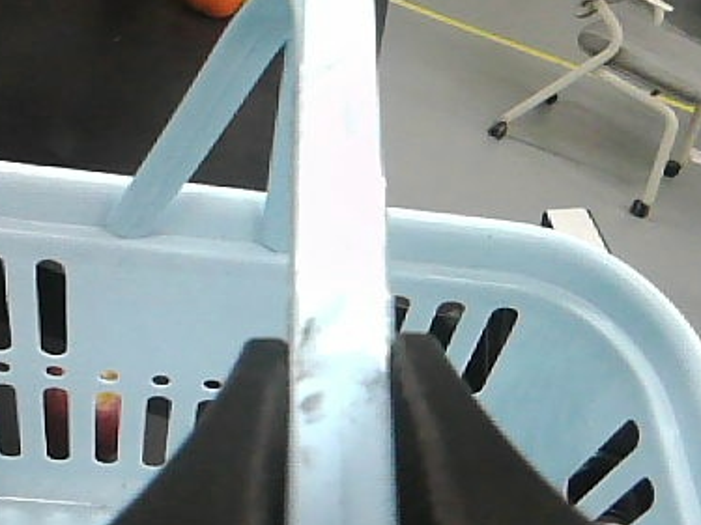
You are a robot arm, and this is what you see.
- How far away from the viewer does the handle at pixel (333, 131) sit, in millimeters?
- 132 mm.
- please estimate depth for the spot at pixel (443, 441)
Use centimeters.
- It's 9.1 cm away.
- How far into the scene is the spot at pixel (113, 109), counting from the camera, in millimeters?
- The camera is 1068 mm from the spot at pixel (113, 109).
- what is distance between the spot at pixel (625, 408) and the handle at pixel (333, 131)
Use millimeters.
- That's roughly 147 mm.
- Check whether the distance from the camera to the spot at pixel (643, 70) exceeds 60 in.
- yes
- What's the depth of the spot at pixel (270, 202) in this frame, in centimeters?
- 26.2 cm from the camera.
